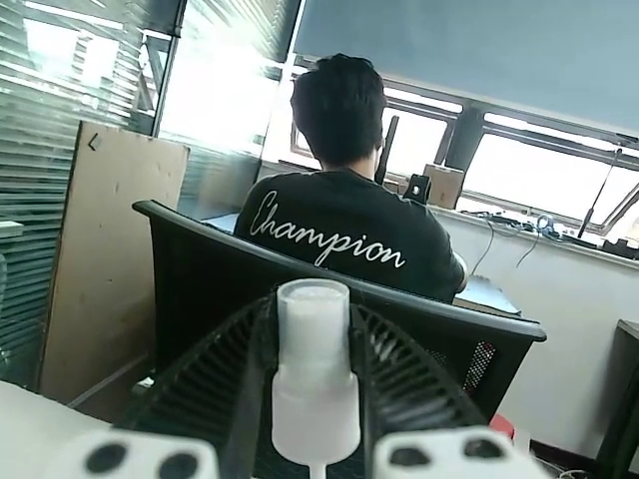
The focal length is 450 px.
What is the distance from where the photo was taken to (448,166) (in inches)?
81.76

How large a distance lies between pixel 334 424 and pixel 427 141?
6.877 feet

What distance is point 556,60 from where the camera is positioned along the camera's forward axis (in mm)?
1884

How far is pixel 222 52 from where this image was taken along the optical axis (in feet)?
4.526

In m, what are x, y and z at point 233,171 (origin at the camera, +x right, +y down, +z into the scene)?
(-0.305, -0.237, 1.693)

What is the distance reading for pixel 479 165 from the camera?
206.8 cm

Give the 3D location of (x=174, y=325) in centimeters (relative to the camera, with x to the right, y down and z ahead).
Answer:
(-17.7, 11.5, 57.2)

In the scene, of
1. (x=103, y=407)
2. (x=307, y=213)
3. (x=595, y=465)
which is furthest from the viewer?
(x=595, y=465)

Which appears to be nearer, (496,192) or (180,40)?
(180,40)

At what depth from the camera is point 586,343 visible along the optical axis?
191.2 cm

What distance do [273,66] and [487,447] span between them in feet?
6.092

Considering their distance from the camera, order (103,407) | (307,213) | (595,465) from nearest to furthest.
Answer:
(307,213), (103,407), (595,465)

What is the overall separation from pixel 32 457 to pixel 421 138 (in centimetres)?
197.7

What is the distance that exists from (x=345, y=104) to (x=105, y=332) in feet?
2.499

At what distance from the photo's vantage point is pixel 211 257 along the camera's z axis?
1.712 feet

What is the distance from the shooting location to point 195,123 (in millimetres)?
1344

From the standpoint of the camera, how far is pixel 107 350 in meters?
1.083

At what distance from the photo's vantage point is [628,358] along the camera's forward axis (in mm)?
1849

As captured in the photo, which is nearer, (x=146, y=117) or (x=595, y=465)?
(x=146, y=117)

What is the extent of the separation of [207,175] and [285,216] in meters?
0.780

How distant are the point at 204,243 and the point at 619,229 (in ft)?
6.521

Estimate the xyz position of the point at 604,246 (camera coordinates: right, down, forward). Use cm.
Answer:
(121.1, 5.2, 190.3)

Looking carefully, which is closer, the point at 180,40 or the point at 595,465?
the point at 180,40
